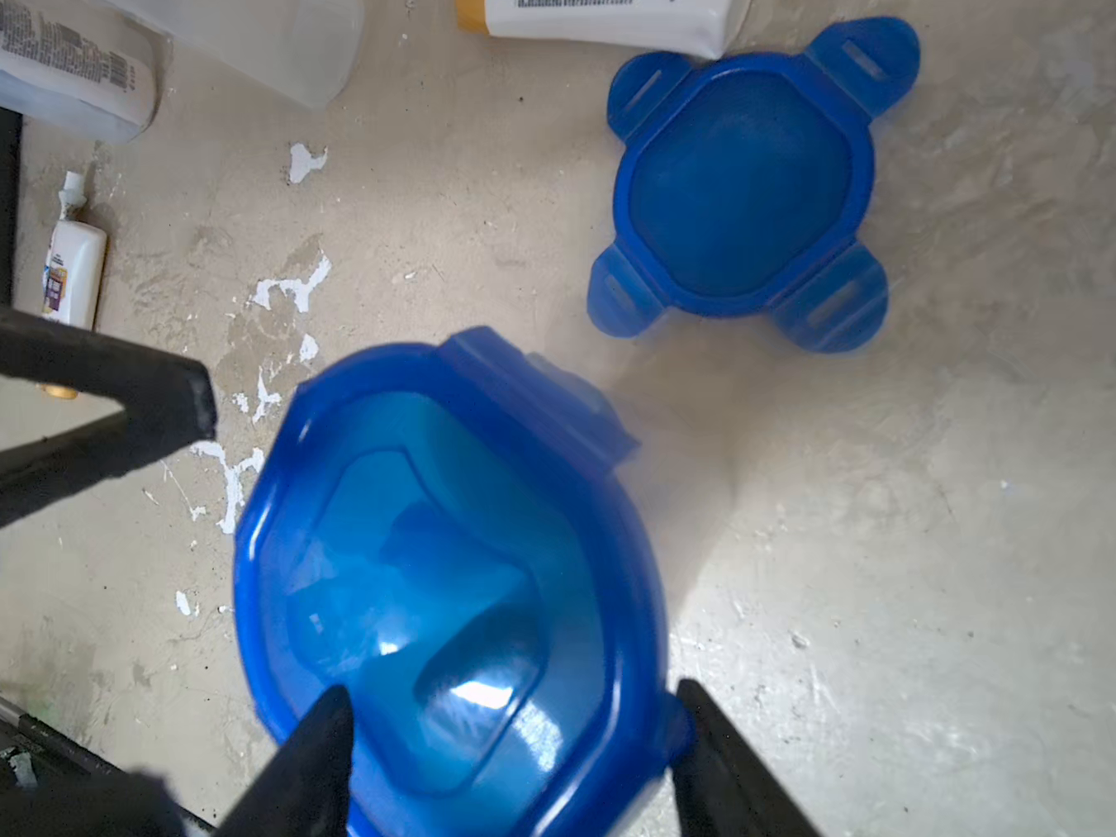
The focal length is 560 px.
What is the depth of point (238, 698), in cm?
34.0
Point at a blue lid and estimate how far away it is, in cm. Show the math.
Position in the image: (744, 182)
Endpoints: (621, 163), (870, 189)
Apparent span = sqrt((870 - 621)^2 + (189 - 163)^2) = 250 px
Real span: about 8.4 cm
Distance from the camera = focal length * real span / apparent span = 560 * 8.4 / 250 = 18.8 cm
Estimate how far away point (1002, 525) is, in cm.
16.9
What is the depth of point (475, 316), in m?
0.259
